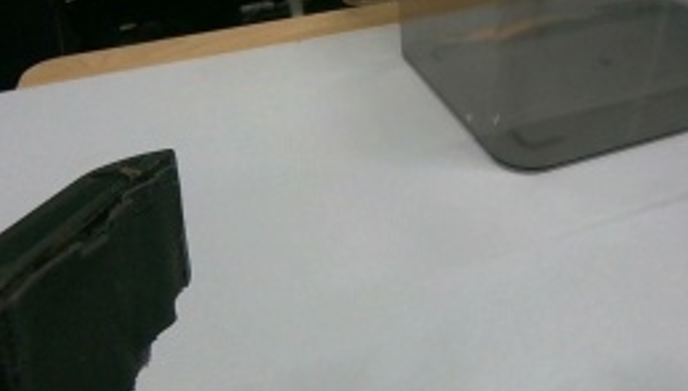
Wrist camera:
distant one of the box at (649, 6), the spot at pixel (81, 89): The spot at pixel (81, 89)
distant one of the spot at pixel (301, 65), the spot at pixel (391, 230): The spot at pixel (301, 65)
distant one of the spot at pixel (362, 70), the spot at pixel (144, 238): The spot at pixel (362, 70)
distant one of the spot at pixel (27, 147), the spot at pixel (657, 304): The spot at pixel (27, 147)
Euclidean distance the spot at pixel (81, 89) to the box at (649, 6): 33.4cm
